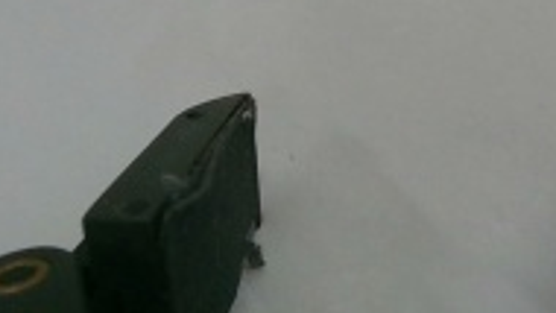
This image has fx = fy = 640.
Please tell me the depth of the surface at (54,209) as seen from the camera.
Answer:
Approx. 12.3 centimeters
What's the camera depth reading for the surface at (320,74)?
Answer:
Approx. 12.6 centimeters
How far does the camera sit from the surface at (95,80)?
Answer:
Approx. 13.3 centimeters
